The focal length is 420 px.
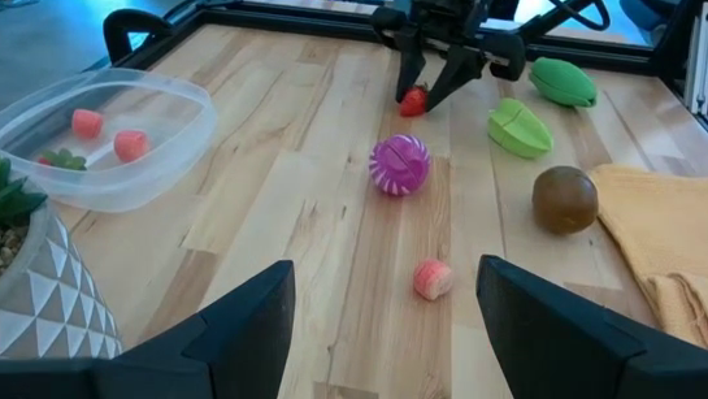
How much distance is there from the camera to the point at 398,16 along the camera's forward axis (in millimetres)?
501

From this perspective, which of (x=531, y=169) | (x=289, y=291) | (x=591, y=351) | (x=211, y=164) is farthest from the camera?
(x=531, y=169)

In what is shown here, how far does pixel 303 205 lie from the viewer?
37.6cm

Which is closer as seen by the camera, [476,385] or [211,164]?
[476,385]

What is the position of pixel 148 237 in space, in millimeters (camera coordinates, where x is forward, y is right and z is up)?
(336, -166, -31)

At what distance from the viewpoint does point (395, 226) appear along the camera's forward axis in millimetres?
364

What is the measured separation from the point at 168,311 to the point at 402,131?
1.008ft

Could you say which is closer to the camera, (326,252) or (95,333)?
(95,333)

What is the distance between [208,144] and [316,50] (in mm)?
283

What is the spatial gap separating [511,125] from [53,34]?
11.199ft

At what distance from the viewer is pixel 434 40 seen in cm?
49.7

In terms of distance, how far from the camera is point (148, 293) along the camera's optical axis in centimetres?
29.7

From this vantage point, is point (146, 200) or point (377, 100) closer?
point (146, 200)

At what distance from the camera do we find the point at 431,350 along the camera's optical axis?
0.914ft

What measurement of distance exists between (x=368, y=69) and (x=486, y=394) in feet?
1.512

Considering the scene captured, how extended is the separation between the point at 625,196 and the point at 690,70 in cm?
34.1

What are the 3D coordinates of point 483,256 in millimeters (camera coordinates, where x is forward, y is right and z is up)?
(112, 34, -15)

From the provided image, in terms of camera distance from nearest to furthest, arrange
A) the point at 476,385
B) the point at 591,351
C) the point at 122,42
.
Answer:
the point at 591,351
the point at 476,385
the point at 122,42

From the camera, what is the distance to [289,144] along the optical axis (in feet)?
1.464

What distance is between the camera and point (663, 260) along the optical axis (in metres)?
0.340

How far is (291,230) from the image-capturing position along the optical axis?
0.352 meters

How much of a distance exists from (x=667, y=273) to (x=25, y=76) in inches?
119.42

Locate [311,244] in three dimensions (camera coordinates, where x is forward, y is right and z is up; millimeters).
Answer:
(342, -35, -37)
